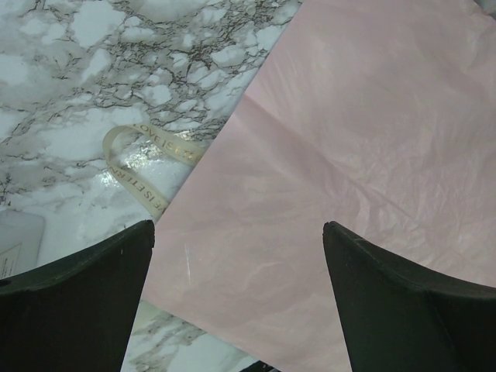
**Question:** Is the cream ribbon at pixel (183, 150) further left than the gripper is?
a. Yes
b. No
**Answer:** a

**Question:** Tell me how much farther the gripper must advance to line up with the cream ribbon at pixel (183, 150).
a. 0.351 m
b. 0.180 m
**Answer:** b

